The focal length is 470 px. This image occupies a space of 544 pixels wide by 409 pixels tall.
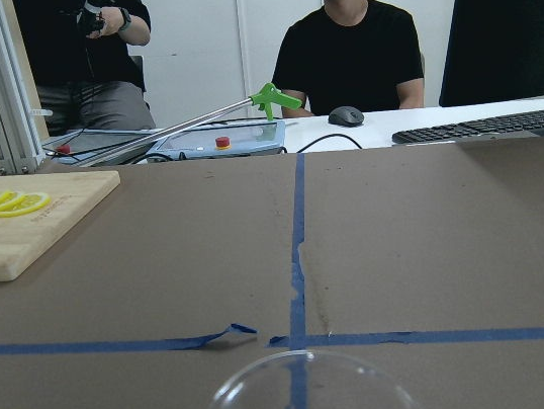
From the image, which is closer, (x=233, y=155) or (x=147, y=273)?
(x=147, y=273)

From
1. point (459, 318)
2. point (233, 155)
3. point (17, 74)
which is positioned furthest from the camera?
point (233, 155)

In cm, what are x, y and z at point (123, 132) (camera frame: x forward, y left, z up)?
(119.5, 38.0, 18.5)

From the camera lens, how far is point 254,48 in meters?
2.446

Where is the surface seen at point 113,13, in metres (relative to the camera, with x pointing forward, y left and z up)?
(1.490, 0.505, 0.609)

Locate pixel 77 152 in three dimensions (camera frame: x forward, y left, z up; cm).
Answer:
(103.4, 43.2, 11.6)

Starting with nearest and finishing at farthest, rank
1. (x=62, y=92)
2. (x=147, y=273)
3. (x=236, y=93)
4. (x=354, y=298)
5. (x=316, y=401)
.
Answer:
1. (x=316, y=401)
2. (x=354, y=298)
3. (x=147, y=273)
4. (x=62, y=92)
5. (x=236, y=93)

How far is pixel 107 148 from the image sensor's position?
1.053 m

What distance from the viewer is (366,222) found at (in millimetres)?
438

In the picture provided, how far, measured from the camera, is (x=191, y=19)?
240.4cm

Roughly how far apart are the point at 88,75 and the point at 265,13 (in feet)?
3.604

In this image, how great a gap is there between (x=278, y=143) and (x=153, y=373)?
0.751 meters

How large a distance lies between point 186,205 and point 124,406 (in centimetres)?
28.4

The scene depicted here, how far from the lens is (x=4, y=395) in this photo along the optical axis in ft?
0.874

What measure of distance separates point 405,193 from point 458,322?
21.8cm

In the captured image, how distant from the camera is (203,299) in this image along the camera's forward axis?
0.342 m

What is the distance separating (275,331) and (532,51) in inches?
24.17

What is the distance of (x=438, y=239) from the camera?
396mm

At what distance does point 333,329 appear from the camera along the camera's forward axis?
11.74 inches

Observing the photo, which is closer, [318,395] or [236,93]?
[318,395]

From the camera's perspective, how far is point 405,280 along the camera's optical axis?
1.126 ft

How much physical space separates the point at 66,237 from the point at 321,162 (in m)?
0.321

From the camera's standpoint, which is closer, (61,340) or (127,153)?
(61,340)
